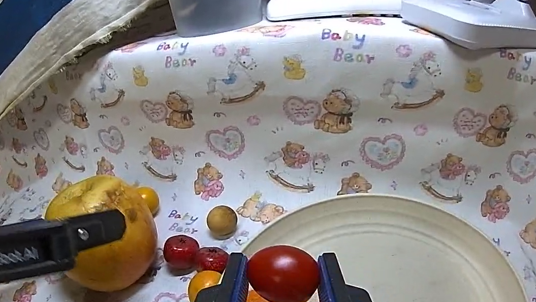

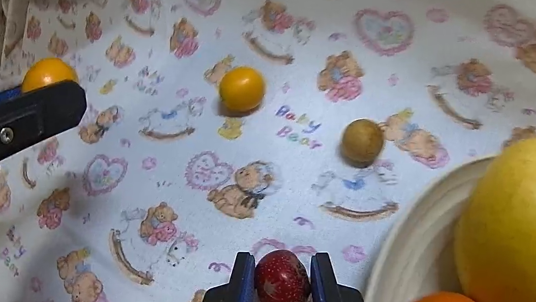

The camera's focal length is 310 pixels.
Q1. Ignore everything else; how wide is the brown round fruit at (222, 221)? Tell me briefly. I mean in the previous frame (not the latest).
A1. About 2.5 centimetres across.

